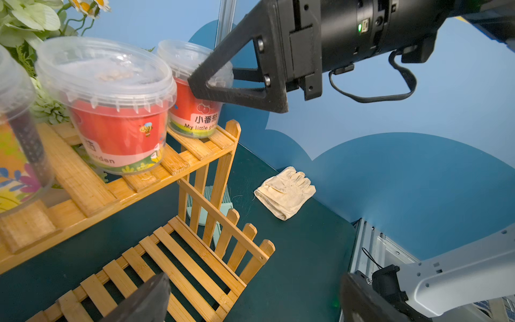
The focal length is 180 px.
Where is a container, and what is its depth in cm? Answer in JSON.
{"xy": [113, 83], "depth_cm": 10.4}
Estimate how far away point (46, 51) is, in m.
0.105
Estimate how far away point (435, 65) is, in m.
0.398
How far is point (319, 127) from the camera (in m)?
0.566
